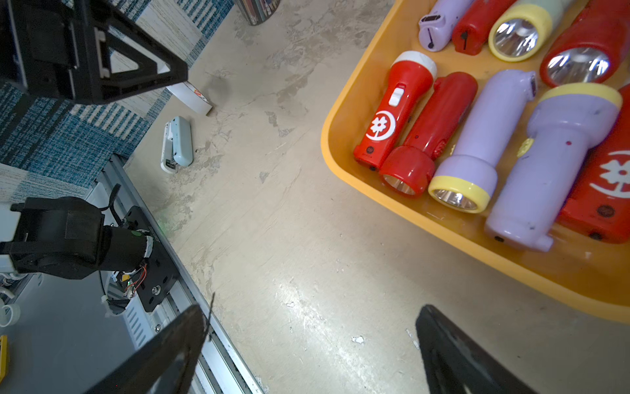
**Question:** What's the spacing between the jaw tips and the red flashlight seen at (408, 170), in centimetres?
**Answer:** Measured at the fingertips, my distance to the red flashlight seen at (408, 170) is 16.6 centimetres.

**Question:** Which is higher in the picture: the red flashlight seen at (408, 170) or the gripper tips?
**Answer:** The red flashlight seen at (408, 170) is higher in the picture.

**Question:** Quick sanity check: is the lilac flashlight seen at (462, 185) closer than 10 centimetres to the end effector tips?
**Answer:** no

